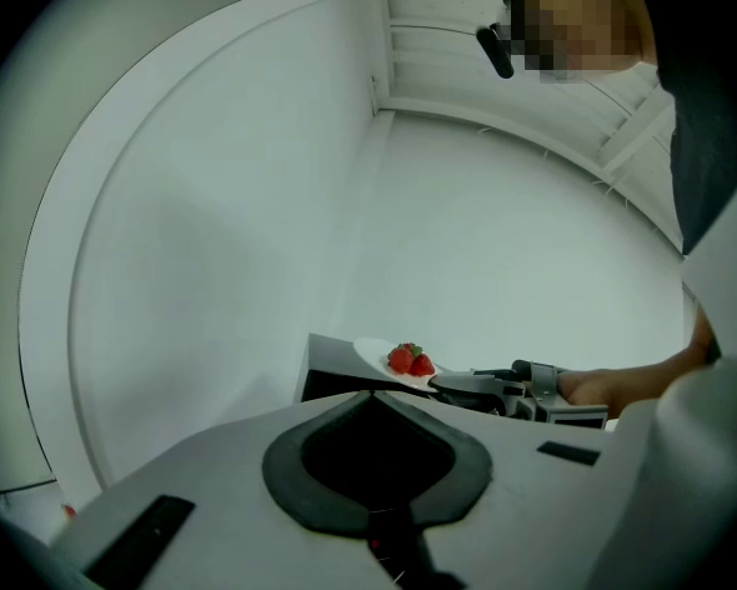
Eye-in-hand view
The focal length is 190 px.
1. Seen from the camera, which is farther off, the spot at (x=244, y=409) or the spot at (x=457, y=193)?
the spot at (x=457, y=193)
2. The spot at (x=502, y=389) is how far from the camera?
approx. 16.2 centimeters
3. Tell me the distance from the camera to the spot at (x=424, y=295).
approx. 97.9 centimeters
